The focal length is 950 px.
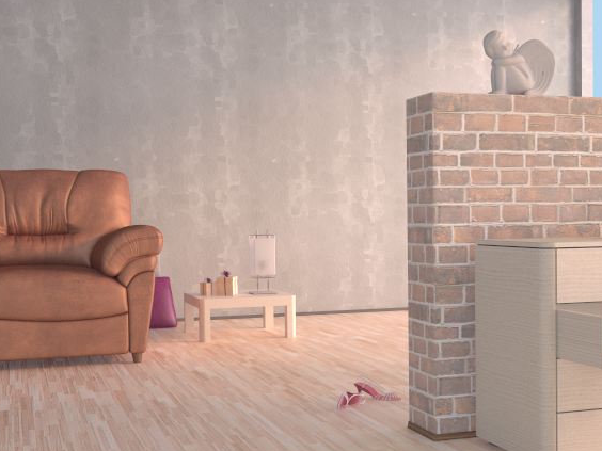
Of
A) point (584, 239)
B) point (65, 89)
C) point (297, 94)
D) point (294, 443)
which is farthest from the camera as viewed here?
point (297, 94)

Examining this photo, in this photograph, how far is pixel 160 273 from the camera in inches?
246

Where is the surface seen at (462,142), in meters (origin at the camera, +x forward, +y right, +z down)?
(2.87, 0.49, -0.25)

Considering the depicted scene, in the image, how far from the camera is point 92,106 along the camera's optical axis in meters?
6.13

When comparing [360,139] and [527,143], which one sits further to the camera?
[360,139]

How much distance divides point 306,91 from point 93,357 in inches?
104

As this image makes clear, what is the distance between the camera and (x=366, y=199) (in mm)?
6680

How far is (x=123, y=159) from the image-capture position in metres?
6.19

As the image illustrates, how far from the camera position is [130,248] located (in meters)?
4.46

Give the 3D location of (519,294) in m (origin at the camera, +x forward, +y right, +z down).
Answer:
(2.57, 0.60, 0.19)

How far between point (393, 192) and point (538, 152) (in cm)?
379

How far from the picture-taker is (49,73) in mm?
6052

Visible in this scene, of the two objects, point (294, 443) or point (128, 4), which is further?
point (128, 4)

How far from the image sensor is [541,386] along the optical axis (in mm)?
2462

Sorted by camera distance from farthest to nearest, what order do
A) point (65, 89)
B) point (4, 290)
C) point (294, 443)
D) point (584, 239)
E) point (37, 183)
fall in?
point (65, 89) > point (37, 183) > point (4, 290) > point (294, 443) > point (584, 239)

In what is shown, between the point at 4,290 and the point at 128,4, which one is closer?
the point at 4,290

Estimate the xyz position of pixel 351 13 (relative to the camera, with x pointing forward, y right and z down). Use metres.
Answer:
(6.64, 0.36, -1.48)

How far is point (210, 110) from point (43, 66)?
1.09 metres

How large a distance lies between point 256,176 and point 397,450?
388 centimetres

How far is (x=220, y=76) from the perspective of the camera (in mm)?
6369

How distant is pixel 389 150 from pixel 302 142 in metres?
0.64

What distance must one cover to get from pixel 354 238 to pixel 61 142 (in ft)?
6.82

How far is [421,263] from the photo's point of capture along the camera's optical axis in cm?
293
